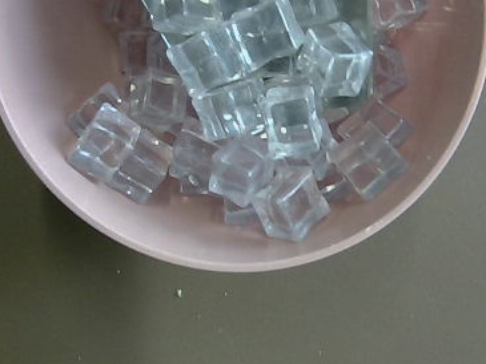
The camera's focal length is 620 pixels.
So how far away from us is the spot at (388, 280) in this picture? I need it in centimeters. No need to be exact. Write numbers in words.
Thirty-five centimetres
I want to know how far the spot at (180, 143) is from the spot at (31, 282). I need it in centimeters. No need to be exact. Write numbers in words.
Thirteen centimetres
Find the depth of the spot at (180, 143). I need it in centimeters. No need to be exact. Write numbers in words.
Twenty-eight centimetres
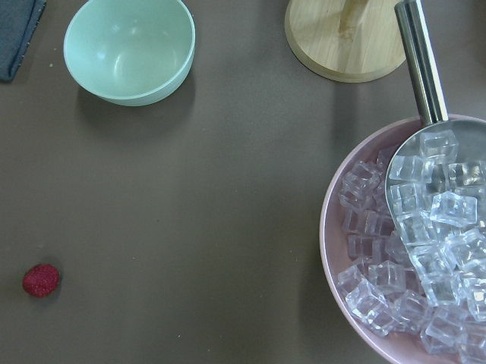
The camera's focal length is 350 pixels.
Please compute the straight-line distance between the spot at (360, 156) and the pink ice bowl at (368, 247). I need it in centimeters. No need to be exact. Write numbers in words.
Nine centimetres
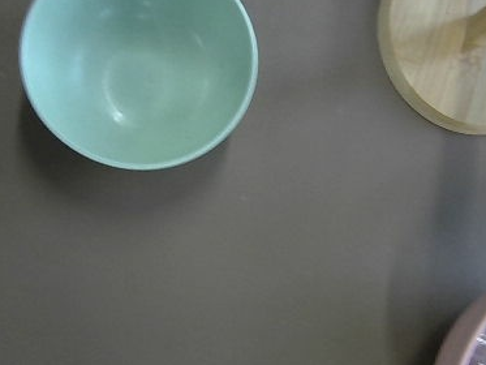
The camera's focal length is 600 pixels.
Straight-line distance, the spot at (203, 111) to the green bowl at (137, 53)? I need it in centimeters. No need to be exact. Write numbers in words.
Six centimetres
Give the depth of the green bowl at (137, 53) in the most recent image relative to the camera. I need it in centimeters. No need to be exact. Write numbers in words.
Forty centimetres
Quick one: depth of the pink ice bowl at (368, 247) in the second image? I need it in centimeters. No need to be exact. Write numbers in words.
Thirty-two centimetres
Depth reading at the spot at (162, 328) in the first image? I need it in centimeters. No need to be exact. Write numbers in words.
Thirty-four centimetres
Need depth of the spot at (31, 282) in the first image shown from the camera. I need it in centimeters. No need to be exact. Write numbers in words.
Thirty-four centimetres
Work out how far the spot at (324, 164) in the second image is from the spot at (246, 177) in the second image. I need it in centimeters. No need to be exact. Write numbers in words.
Eight centimetres
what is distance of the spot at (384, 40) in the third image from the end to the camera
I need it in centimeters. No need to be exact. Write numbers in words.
Thirty centimetres
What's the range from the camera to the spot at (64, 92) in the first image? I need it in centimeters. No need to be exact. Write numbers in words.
Twenty-eight centimetres
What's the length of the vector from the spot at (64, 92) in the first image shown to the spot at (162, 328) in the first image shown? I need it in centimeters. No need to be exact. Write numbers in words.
Fourteen centimetres
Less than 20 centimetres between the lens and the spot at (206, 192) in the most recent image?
No
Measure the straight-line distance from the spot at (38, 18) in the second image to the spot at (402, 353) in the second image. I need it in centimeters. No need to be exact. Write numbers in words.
Fifty-three centimetres
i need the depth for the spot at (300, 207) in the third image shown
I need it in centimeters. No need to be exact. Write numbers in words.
Forty-one centimetres
